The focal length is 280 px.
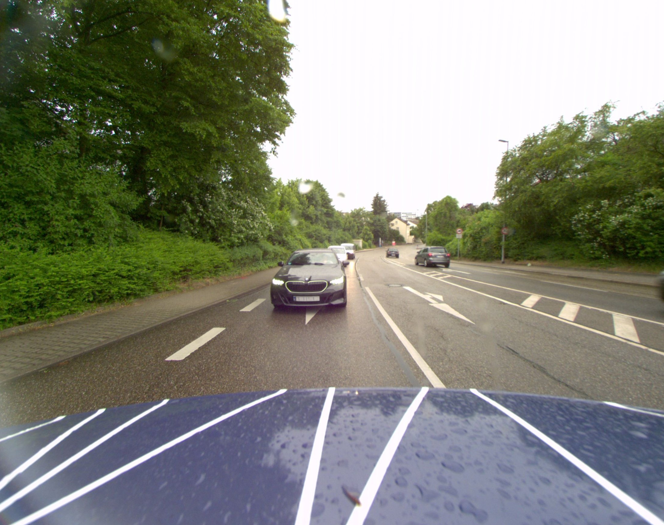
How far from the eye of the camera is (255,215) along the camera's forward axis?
14.9 metres

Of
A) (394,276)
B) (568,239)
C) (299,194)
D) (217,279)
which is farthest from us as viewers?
(299,194)

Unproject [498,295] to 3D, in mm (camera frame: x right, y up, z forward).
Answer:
(5498, -1063, 9157)

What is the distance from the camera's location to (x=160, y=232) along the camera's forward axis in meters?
10.5

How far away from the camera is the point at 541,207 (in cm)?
1801

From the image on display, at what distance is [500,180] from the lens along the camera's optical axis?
21.8 m

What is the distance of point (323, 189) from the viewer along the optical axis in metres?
62.7

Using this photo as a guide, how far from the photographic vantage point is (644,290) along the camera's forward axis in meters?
10.7

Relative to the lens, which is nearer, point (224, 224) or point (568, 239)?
point (224, 224)

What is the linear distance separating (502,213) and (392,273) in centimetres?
1411

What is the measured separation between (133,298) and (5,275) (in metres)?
2.47

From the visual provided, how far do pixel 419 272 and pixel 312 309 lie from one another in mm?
12370

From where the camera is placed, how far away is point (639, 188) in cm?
1230

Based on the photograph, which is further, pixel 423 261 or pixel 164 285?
pixel 423 261

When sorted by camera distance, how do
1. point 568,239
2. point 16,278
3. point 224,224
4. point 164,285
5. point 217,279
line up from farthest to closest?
point 568,239, point 224,224, point 217,279, point 164,285, point 16,278

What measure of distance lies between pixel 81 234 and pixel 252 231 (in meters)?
9.04

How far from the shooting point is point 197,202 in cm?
1184

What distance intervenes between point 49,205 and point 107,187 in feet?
3.85

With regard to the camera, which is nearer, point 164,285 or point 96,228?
point 96,228

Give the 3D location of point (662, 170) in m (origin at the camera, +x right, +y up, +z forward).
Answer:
(14.88, 4.13, 12.20)

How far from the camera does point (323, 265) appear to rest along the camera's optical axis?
349 inches

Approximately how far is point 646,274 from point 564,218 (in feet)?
27.6

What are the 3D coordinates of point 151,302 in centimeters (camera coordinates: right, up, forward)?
(-501, -109, 769)
